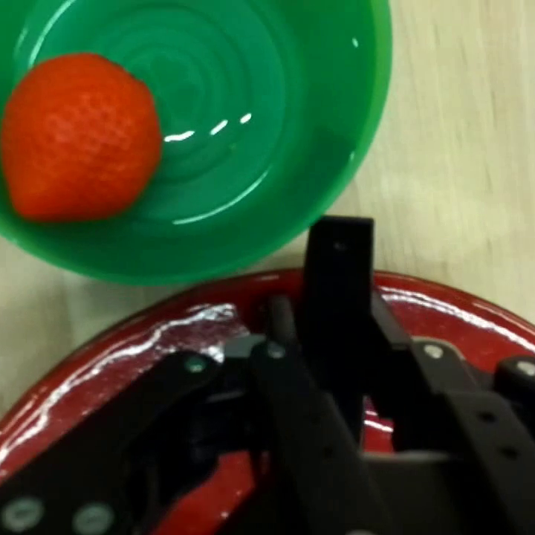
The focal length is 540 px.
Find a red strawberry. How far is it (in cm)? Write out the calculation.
Pixel: (81, 136)
Endpoints: (75, 54), (85, 220)
Size in pixels = sqrt((85 - 75)^2 + (220 - 54)^2) = 166 px
Actual size: about 4.3 cm
Depth = focal length * actual size / size in pixels = 540 * 4.3 / 166 = 14.0 cm
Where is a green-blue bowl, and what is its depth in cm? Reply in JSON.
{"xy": [270, 185], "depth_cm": 18.1}
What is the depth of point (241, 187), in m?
0.184
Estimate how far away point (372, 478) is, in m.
0.080
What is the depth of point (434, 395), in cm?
10.4
